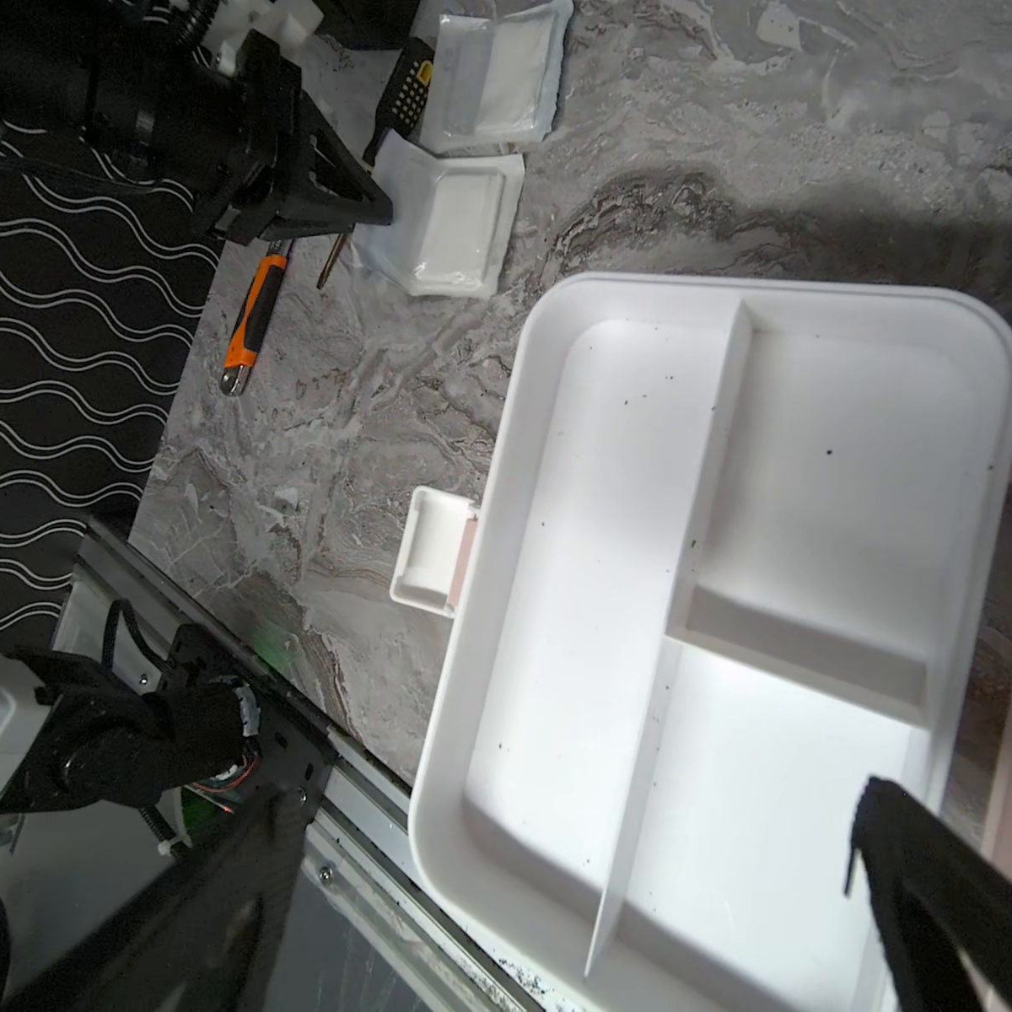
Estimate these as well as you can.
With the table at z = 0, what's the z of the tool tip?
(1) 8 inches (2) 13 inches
(1)

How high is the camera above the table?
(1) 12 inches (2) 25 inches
(1)

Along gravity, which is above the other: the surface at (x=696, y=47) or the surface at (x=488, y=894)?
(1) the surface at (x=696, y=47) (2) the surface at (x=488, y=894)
(2)

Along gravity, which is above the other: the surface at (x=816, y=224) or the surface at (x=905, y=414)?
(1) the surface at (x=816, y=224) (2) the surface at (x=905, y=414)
(2)

